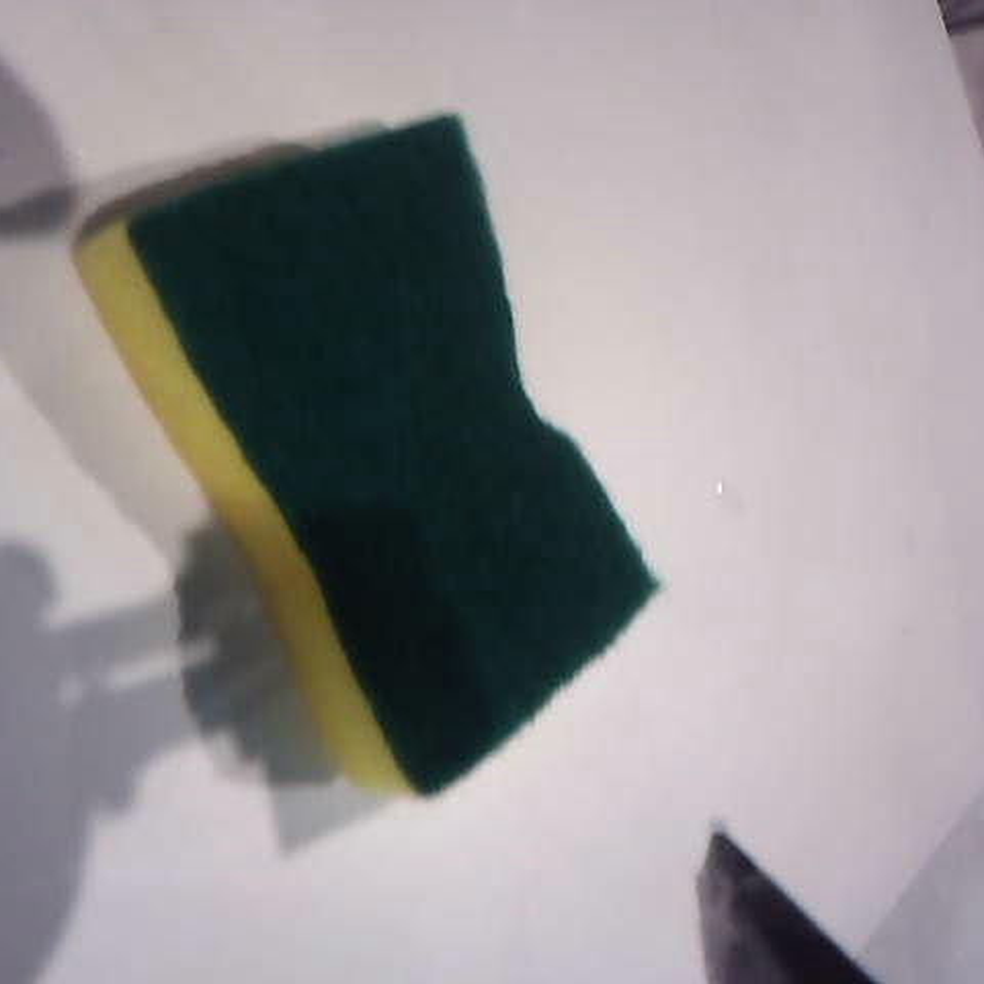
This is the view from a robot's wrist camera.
fingertip plane to the sponge - 8.6cm
fingertip-to-sponge lateral offset - left: 1.1cm
EE vertical move in image to aim at the sponge - up
